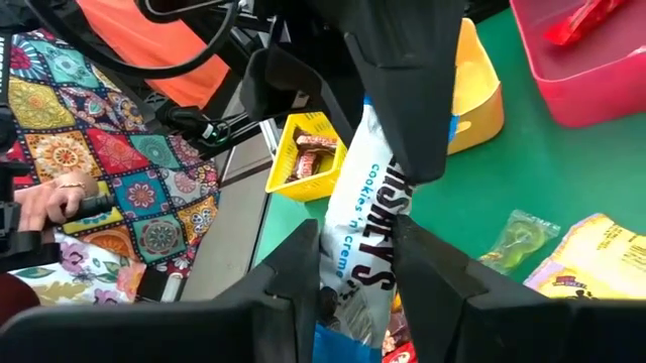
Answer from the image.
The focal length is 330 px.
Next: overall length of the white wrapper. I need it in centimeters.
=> ~6.2 cm
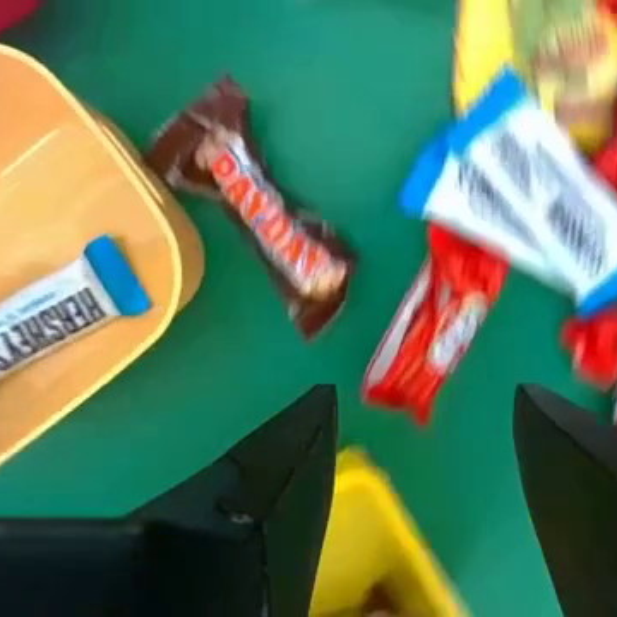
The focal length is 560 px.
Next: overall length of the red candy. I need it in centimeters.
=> ~7.0 cm
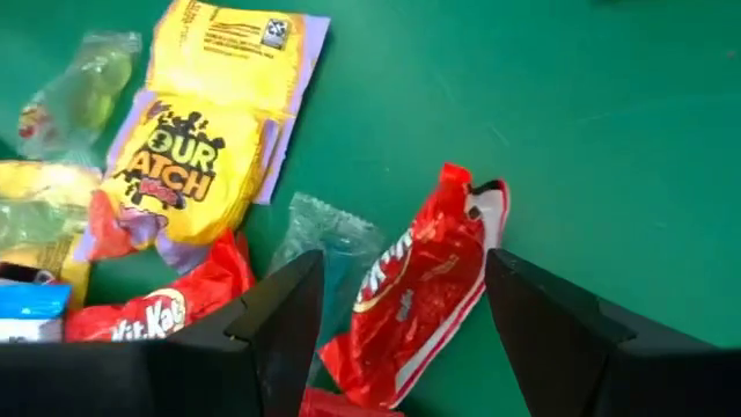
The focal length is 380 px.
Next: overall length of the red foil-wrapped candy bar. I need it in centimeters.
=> ~8.7 cm
